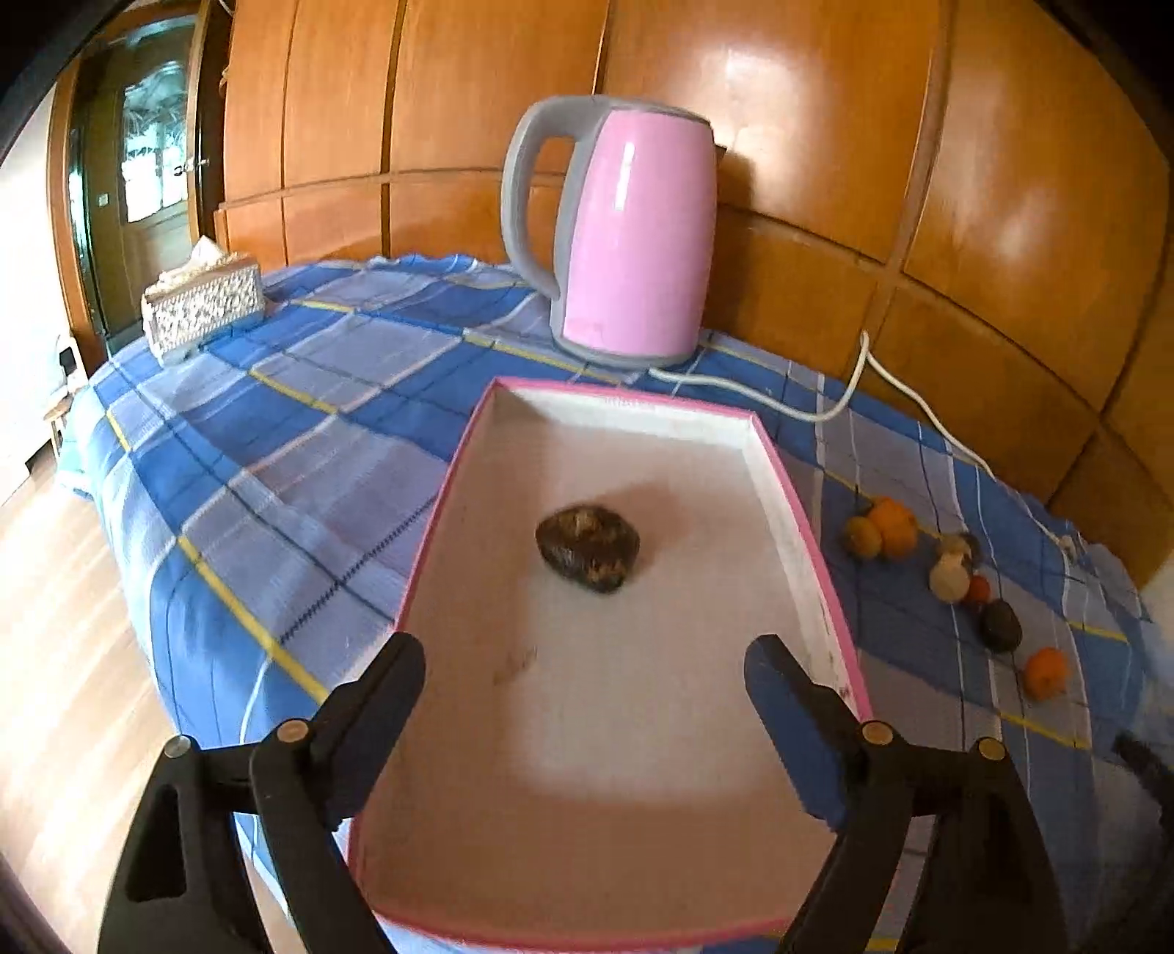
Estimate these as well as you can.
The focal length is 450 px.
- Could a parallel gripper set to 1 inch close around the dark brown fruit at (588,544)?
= no
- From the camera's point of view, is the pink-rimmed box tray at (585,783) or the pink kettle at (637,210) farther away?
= pink kettle
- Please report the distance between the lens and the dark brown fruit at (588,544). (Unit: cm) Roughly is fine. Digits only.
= 20
